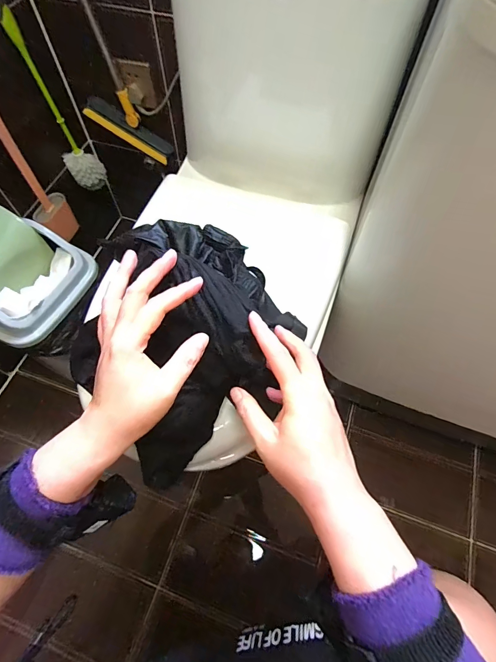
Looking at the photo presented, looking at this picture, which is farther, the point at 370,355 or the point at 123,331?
the point at 370,355

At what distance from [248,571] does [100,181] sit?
1.138 m

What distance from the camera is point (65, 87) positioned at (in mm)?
774

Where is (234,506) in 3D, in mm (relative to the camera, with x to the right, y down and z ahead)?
(-41, 542, 1091)

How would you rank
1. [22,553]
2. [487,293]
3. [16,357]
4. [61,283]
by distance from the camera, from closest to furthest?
[22,553], [61,283], [487,293], [16,357]

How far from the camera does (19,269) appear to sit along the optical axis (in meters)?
0.669

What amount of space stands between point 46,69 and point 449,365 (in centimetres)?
113.3

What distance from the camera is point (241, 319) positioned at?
1.051 feet

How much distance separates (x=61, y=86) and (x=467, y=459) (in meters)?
1.263

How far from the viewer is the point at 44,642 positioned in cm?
44.1

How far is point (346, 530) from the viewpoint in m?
0.242

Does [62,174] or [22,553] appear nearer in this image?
[22,553]

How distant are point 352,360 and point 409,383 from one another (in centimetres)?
15.9

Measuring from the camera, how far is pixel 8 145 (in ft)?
2.090

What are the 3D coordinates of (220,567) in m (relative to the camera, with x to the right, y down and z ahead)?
(-0.078, 0.676, 1.005)

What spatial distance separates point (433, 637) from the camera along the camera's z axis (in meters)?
0.212

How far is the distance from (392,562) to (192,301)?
0.797ft

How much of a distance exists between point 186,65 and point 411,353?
2.712 feet

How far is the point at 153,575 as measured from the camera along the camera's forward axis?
726 millimetres

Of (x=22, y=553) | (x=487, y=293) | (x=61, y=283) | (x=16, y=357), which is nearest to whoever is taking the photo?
(x=22, y=553)

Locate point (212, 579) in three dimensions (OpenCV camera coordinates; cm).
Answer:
(-10.0, 69.6, 98.7)

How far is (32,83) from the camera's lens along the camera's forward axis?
698 millimetres
